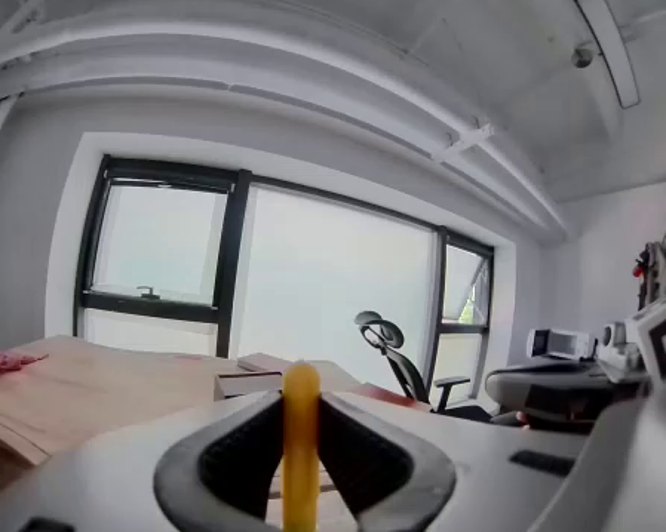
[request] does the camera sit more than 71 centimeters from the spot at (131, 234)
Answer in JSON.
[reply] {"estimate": true}
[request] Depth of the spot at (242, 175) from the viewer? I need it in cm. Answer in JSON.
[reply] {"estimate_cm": 127.0}
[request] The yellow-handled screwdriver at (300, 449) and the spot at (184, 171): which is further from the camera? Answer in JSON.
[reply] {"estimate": "spot at (184, 171)"}
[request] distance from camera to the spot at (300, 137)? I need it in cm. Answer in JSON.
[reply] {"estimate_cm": 117.7}
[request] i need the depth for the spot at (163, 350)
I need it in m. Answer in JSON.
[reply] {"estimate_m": 1.044}
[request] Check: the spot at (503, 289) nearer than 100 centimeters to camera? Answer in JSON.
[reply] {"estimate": false}
